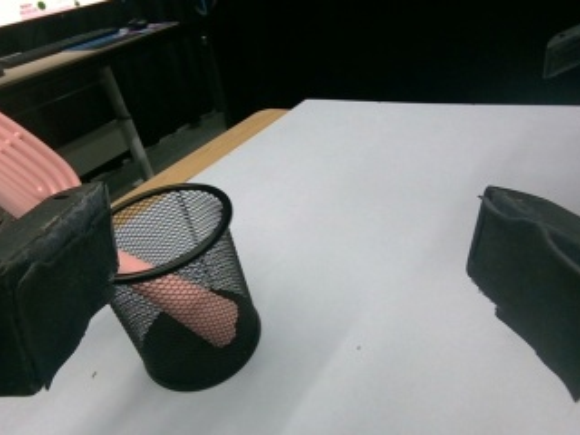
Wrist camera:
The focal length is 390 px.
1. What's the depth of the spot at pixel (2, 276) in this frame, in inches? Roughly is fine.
2 in
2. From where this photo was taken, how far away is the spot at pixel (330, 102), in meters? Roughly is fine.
0.62 m
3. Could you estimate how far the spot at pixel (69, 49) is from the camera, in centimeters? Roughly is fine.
128 cm
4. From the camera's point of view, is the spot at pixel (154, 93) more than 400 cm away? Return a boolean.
False
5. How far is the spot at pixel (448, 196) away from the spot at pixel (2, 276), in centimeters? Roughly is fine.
36 cm
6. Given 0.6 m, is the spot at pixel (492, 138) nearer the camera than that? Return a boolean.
True
